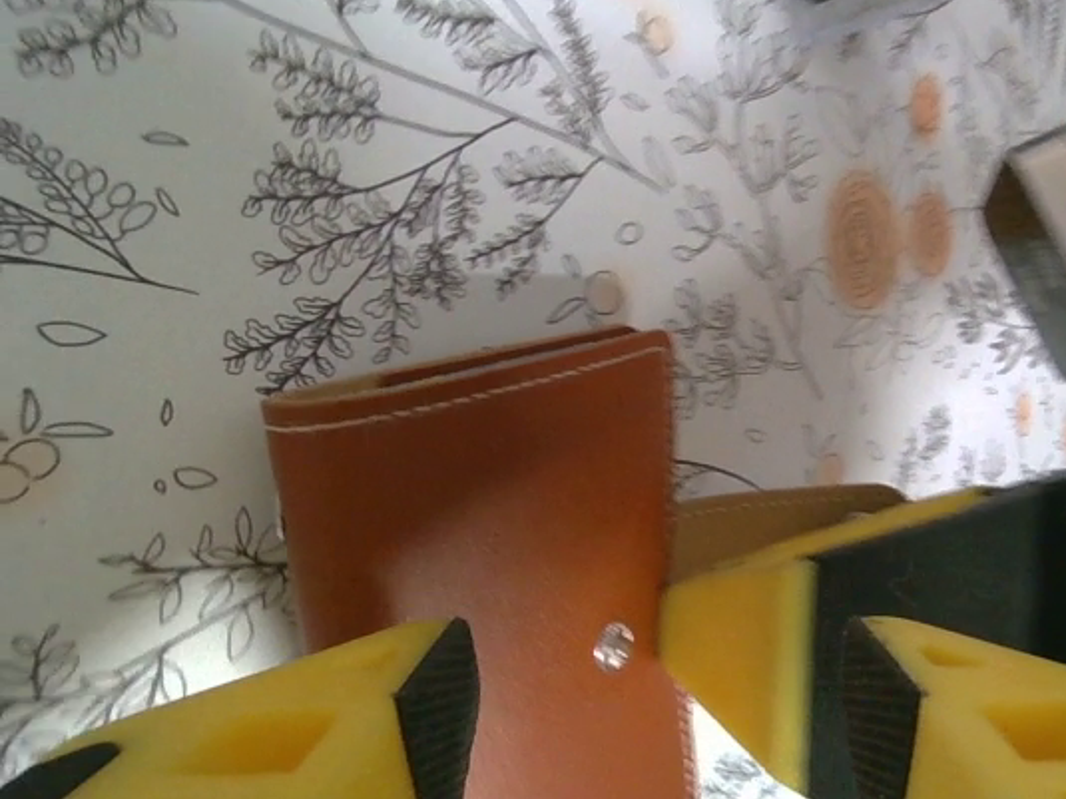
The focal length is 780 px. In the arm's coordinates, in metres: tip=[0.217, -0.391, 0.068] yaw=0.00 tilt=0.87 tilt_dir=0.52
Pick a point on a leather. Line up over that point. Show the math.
Leather: pixel (489, 487)
Where the gripper would land: (500, 589)
Offset right in the picture ≈ -0.002 m
Offset up in the picture ≈ 0.016 m
Picture right, in the arm's axes = (cos(yaw), sin(yaw)) = (cos(0.00), sin(0.00)) = (1.000, 0.000)
Picture up, in the arm's axes = (-sin(yaw), cos(yaw)) = (0.000, 1.000)
Move = offset right × picture right + offset up × picture up = -0.002 × (1.000, 0.000) + 0.016 × (0.000, 1.000) = (-0.002, 0.016) m
Target = tip + move = (0.217, -0.391) + (-0.002, 0.016) = (0.215, -0.375) m
Distance to move = √((-0.002)² + 0.016²) = 0.016 m
Lined up before moving (within 0.02 m)? 0.016 < 0.02, so yes
